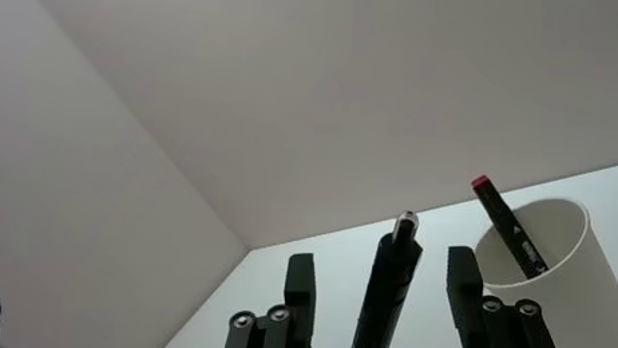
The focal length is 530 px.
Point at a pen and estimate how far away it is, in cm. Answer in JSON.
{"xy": [384, 295], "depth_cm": 15.1}
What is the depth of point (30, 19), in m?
0.899
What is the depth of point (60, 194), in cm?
86.1
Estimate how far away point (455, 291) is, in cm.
16.0
